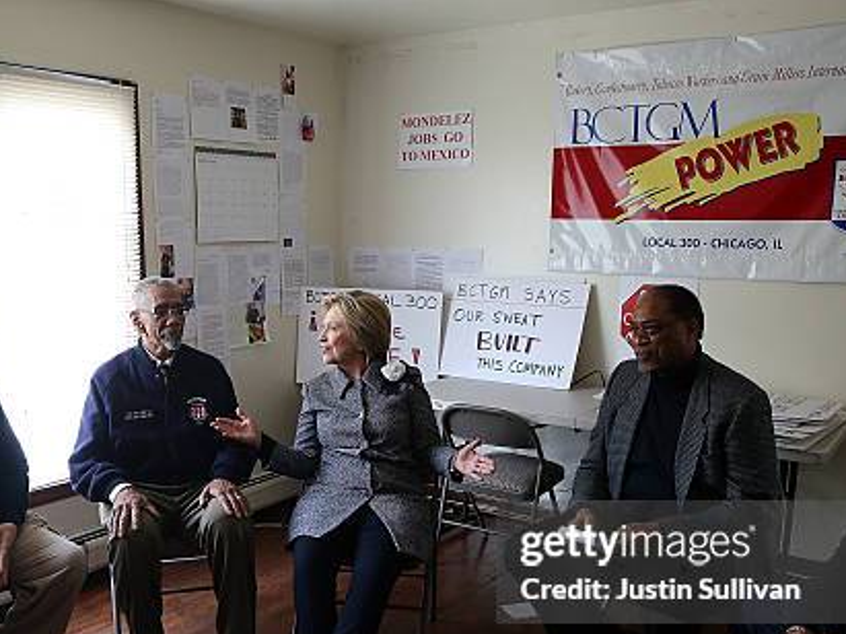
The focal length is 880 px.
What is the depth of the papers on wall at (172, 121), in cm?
377.1
